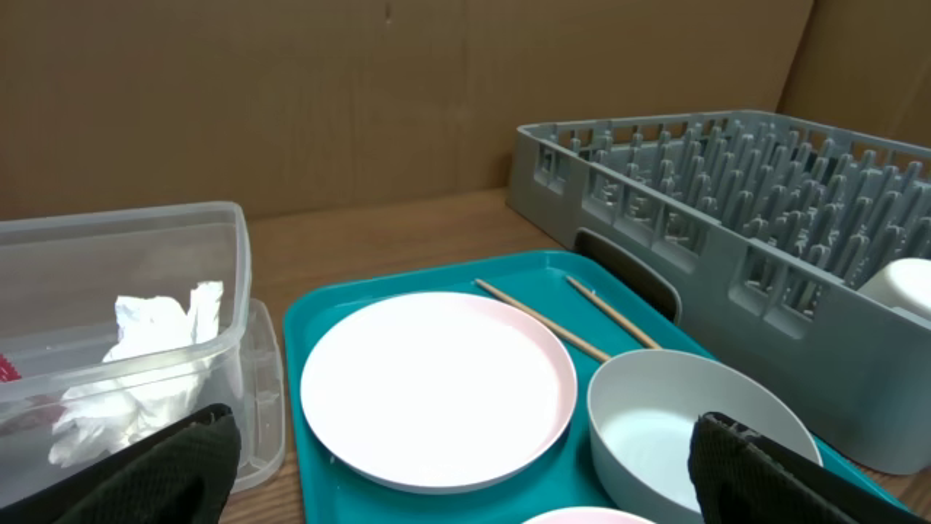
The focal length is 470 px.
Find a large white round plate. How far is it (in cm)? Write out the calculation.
Position in the image: (438, 379)
Endpoints: (301, 393), (576, 393)
Size in pixels = 576 - 301 = 275 px
Real size: about 18.1 cm
Depth = focal length * real size / size in pixels = 470 * 18.1 / 275 = 30.9 cm
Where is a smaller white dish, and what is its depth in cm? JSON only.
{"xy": [658, 387], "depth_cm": 31.5}
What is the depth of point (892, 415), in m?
0.284
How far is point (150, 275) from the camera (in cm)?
35.6
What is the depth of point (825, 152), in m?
0.705
